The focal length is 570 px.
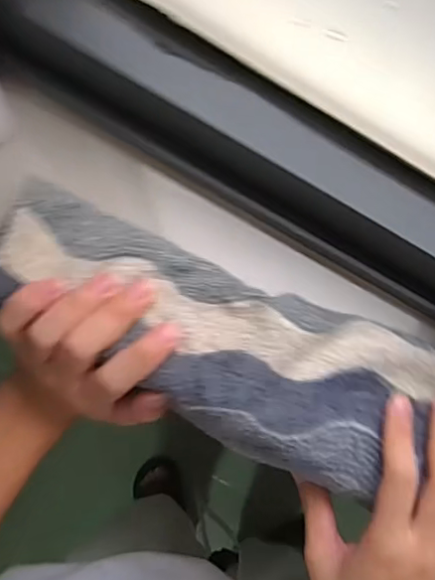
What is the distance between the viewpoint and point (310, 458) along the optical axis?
0.316 metres

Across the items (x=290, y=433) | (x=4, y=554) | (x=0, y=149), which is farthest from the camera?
(x=4, y=554)

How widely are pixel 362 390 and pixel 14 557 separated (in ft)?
4.358

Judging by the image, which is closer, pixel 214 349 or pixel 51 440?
pixel 214 349

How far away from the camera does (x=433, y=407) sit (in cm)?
31.9

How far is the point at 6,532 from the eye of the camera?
1.375 meters

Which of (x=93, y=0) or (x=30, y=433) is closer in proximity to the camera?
(x=93, y=0)

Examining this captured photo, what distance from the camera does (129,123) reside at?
0.364 meters

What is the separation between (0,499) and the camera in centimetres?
39.0

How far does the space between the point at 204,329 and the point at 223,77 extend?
132mm

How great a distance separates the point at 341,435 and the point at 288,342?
0.210ft

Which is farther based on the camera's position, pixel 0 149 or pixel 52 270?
pixel 0 149

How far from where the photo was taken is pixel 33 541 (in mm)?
1395

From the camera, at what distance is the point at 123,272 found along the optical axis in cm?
33.4

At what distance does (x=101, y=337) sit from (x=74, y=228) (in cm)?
6.2

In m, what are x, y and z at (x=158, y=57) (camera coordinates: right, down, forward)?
(-0.028, -0.117, 0.321)

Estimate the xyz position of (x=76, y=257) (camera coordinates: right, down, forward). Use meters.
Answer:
(-0.076, -0.016, 0.336)

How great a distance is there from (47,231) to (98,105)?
81 millimetres

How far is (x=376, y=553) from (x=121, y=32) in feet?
1.009

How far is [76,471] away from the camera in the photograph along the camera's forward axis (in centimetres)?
145.5

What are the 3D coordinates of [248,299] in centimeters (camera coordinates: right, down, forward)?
(1.8, 0.6, 32.4)

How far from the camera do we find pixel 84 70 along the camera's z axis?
1.130ft

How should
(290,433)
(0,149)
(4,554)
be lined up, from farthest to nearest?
(4,554) → (0,149) → (290,433)
